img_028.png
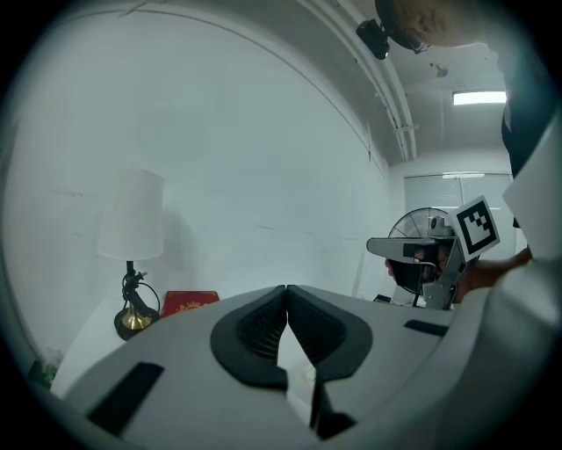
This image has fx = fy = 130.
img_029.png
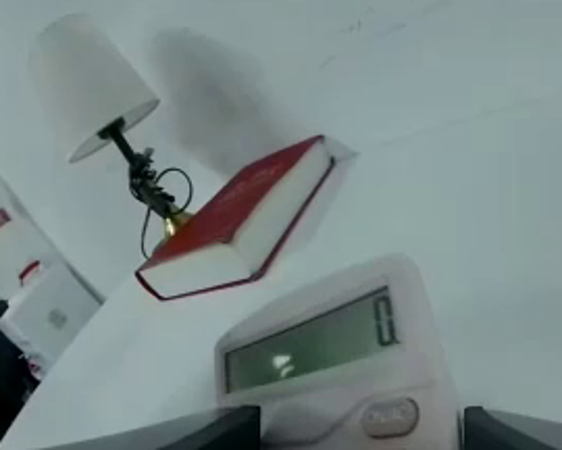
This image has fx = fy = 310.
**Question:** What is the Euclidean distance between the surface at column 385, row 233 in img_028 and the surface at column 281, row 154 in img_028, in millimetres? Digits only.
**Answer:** 2007

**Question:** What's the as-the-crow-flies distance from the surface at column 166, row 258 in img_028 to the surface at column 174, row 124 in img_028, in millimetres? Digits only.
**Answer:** 424

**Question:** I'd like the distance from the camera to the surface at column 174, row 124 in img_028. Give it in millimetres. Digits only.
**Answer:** 299

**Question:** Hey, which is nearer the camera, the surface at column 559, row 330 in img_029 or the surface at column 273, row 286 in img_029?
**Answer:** surface at column 559, row 330 in img_029

